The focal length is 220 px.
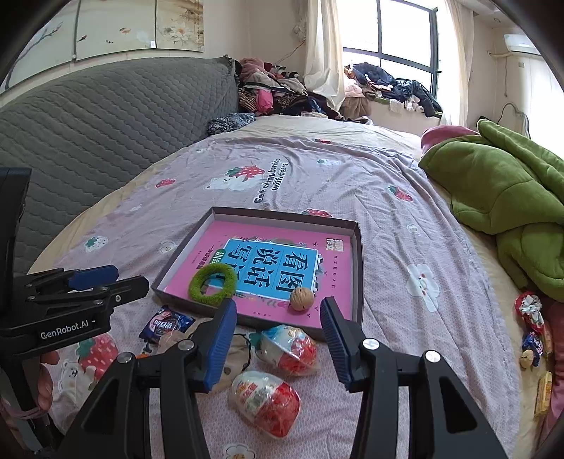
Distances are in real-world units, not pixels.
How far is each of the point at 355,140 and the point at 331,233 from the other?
79.0cm

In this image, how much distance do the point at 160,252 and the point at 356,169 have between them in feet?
1.887

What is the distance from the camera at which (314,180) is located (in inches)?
22.16

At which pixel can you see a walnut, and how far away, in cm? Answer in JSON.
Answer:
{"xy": [302, 298], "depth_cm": 26.9}

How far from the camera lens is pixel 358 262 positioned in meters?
0.325

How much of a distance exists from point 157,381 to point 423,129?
3077 mm

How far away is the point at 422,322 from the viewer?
241mm

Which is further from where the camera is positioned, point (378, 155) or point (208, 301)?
point (378, 155)

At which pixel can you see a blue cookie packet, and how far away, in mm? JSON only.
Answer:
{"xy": [165, 323], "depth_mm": 247}

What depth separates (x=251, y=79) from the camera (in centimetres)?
145.4

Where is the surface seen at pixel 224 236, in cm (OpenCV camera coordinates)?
(-10.7, -2.0, 40.9)

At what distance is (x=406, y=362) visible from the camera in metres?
0.068

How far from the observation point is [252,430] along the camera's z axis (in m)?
0.163

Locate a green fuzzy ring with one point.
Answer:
(212, 283)

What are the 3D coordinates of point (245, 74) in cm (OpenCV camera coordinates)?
(-30.4, -151.5, 144.4)

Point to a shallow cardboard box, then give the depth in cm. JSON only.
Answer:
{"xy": [358, 268], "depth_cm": 31.7}

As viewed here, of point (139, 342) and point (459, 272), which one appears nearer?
point (139, 342)

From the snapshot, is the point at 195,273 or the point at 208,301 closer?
the point at 208,301

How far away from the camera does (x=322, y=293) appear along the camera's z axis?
11.95 inches

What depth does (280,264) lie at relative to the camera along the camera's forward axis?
0.351 m

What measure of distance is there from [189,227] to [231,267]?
0.173 meters
